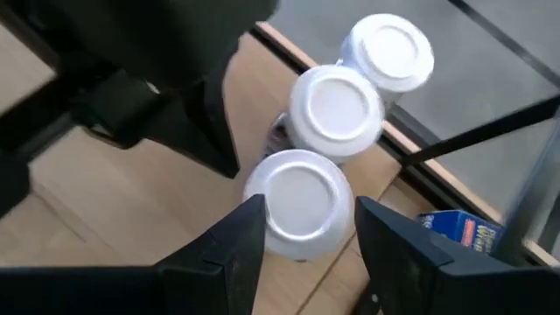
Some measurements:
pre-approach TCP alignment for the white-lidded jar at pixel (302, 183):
3 millimeters left, then 5 millimeters up.
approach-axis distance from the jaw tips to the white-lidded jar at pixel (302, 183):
11 millimeters.
